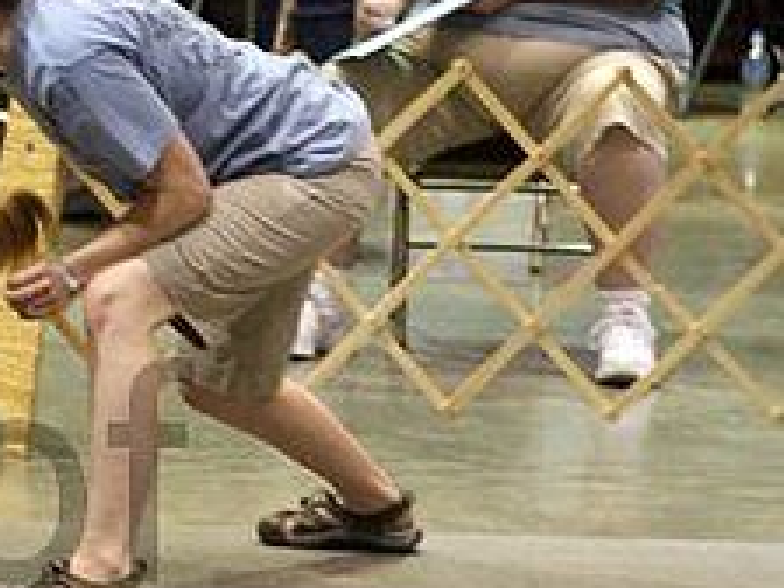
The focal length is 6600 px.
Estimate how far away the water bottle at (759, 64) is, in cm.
2326.8
